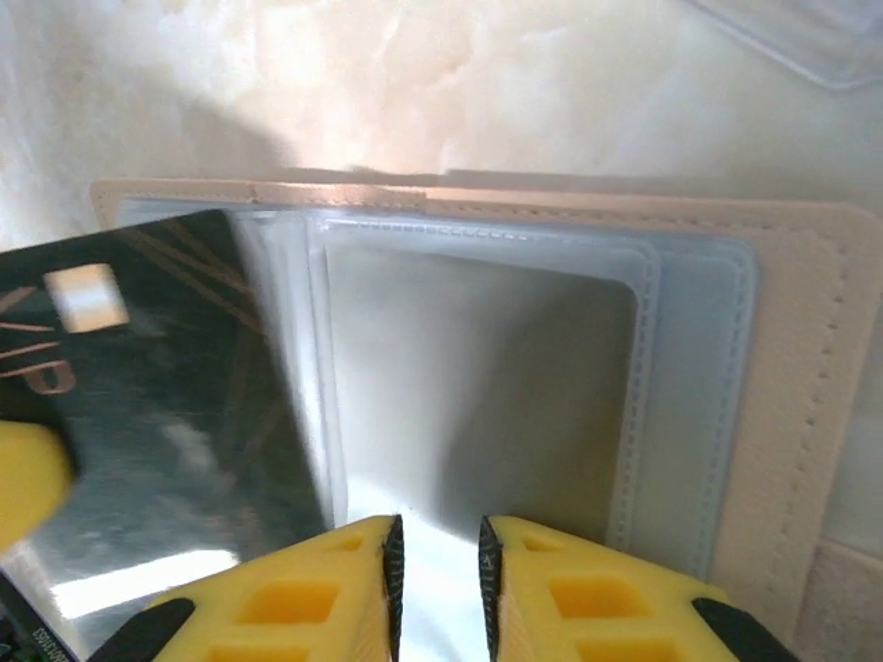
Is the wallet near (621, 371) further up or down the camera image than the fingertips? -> In the camera image, the wallet near (621, 371) appears further up.
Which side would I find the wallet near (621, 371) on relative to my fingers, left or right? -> Right, that's it.
